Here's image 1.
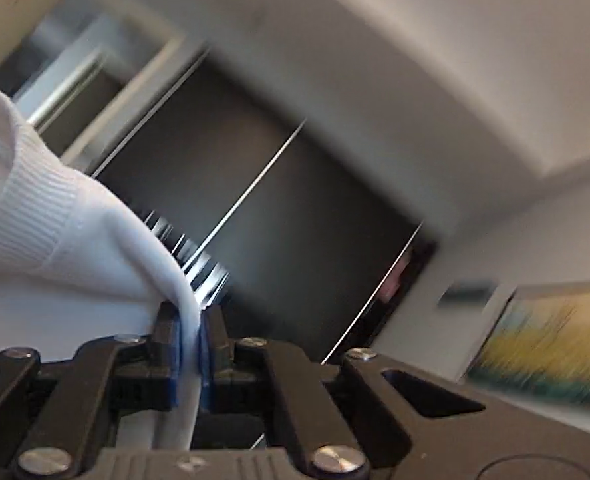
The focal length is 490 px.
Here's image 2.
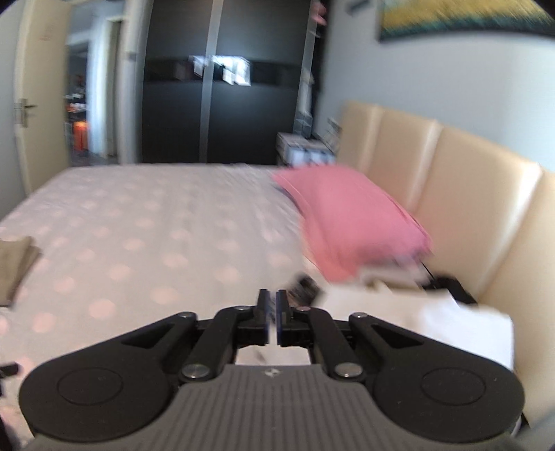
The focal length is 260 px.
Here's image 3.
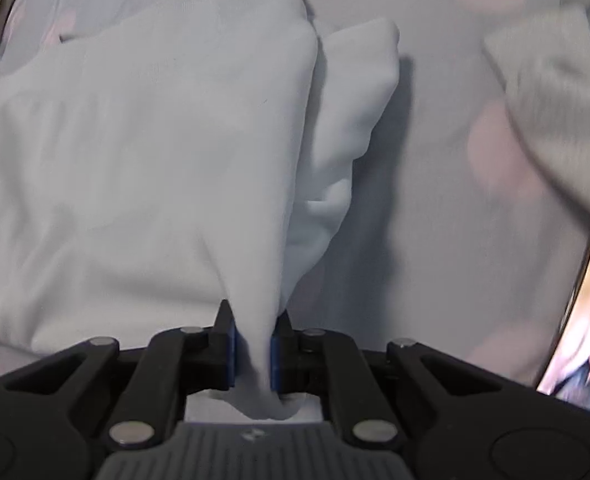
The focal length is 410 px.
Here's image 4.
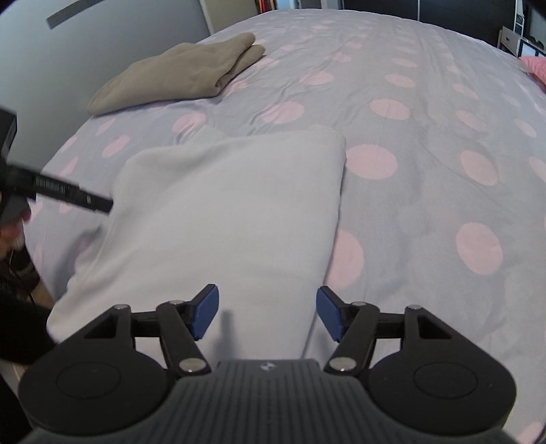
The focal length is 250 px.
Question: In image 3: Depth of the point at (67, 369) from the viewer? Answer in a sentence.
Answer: Its depth is about 0.08 m.

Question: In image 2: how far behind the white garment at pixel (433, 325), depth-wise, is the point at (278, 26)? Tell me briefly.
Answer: Just about 1.65 m.

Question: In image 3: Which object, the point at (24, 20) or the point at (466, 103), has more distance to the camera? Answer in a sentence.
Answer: The point at (24, 20) is farther.

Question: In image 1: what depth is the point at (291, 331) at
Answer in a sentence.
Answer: The camera is 2.83 m from the point at (291, 331).

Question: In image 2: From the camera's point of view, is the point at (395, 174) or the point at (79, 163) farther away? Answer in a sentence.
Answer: It would be the point at (79, 163).

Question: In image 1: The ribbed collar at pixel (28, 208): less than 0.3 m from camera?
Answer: Yes.

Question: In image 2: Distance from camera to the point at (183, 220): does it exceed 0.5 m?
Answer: Yes.

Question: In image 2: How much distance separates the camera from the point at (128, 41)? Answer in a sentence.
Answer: The camera is 1.75 m from the point at (128, 41).

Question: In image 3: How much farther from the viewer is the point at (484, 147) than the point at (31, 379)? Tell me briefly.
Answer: Roughly 0.19 m farther from the camera.

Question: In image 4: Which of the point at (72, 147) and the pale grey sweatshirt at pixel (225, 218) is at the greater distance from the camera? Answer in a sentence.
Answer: The point at (72, 147) is farther.

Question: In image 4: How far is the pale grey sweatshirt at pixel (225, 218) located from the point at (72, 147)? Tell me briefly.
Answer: Approximately 0.67 m.

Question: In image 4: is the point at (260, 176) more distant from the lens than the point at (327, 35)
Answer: No.

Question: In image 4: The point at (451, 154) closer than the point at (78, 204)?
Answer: No.

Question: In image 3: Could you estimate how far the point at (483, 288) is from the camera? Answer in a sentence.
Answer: The point at (483, 288) sits about 0.24 m away.

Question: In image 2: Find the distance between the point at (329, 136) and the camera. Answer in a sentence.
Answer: Its depth is about 2.19 m.

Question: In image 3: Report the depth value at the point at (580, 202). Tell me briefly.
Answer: Roughly 0.22 m.

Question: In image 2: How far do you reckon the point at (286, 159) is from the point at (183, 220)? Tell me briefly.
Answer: Approximately 1.24 m.

